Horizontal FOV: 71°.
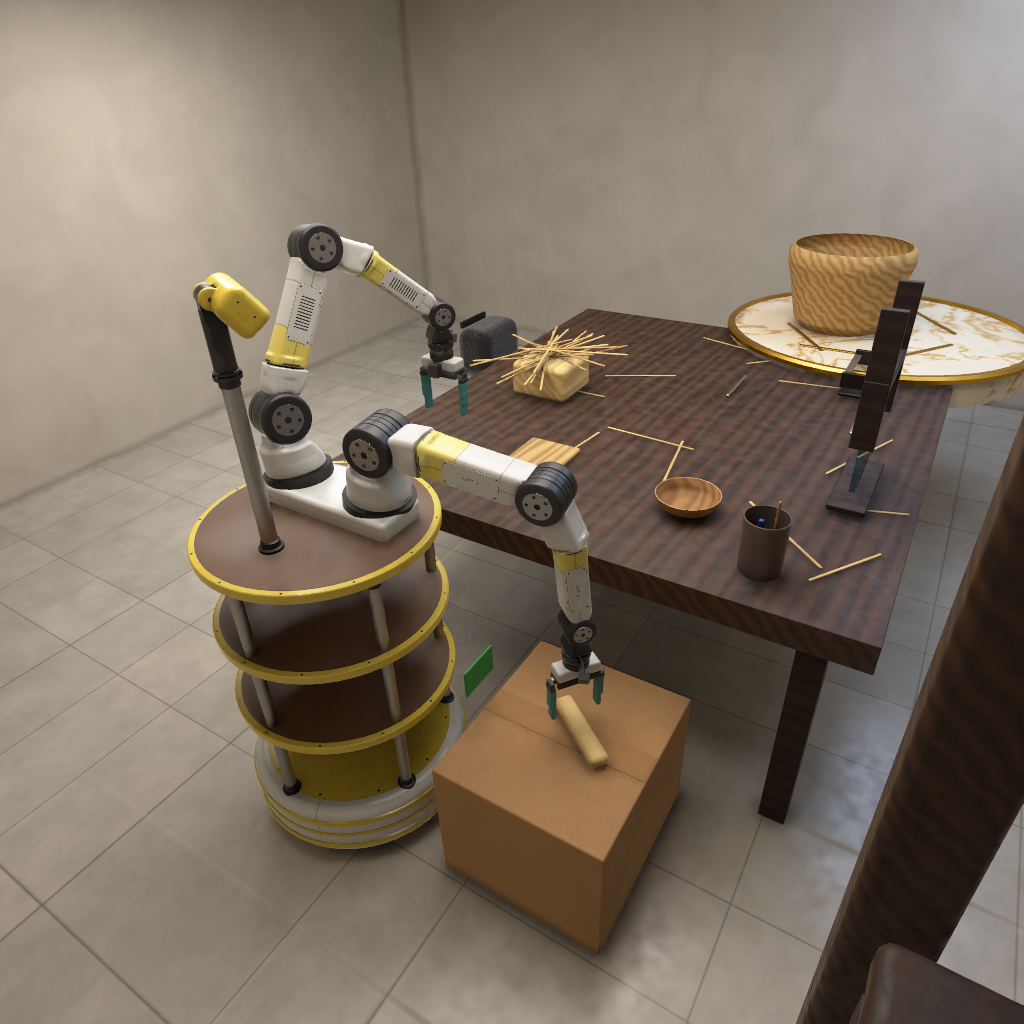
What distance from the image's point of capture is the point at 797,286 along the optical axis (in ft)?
9.992

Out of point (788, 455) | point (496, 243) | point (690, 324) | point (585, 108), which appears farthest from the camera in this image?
point (496, 243)

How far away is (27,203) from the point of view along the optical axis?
10.931 feet

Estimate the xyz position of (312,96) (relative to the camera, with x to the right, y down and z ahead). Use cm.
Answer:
(-125.0, -260.3, 450.2)

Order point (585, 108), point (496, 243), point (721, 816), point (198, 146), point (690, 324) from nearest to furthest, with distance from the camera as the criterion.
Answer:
1. point (721, 816)
2. point (690, 324)
3. point (198, 146)
4. point (585, 108)
5. point (496, 243)

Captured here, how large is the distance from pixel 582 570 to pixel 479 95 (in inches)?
178.66

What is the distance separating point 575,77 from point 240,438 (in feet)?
13.606

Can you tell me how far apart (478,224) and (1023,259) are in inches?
136.07

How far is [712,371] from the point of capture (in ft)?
9.334

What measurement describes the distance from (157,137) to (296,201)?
3.181ft

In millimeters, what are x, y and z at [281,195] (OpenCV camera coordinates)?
(-1442, -1980, 4496)

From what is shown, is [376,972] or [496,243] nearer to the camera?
[376,972]

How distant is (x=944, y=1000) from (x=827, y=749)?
5.203 feet

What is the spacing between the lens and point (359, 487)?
5.119 feet

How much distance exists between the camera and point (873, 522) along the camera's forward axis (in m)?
1.906

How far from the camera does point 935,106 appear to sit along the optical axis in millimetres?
3657

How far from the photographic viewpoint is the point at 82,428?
3815mm

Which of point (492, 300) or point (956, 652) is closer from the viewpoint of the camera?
point (956, 652)

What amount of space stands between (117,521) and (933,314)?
3.902 m

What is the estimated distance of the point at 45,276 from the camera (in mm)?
3475

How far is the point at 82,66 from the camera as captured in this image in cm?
337.9

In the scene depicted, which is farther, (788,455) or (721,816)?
(788,455)

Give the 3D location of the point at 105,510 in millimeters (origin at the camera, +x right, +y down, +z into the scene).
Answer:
(-1986, -7, 3510)
